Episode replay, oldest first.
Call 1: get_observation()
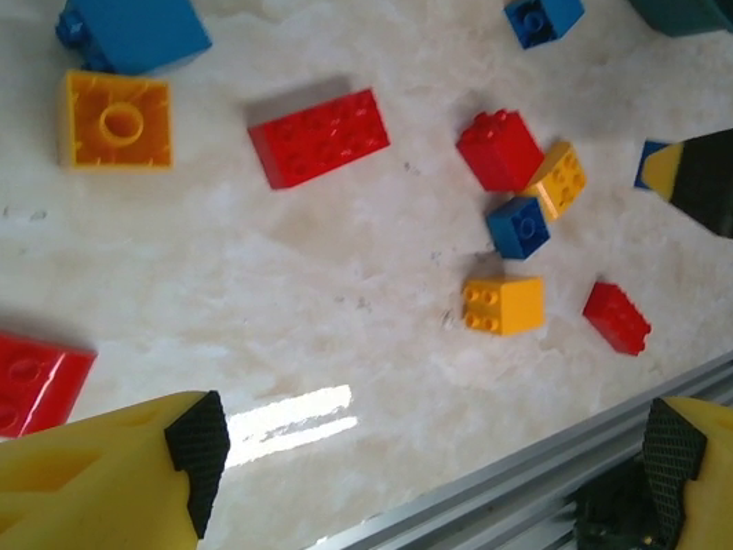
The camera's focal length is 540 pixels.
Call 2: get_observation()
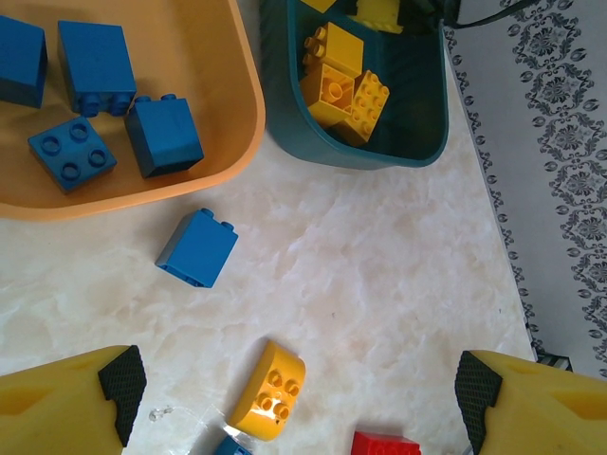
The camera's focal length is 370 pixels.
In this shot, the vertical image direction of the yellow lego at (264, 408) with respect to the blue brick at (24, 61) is down.
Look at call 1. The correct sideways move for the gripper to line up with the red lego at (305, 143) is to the left.
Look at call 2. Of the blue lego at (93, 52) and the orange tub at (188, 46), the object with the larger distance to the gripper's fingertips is the orange tub.
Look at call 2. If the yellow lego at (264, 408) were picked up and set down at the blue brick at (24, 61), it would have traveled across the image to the left.
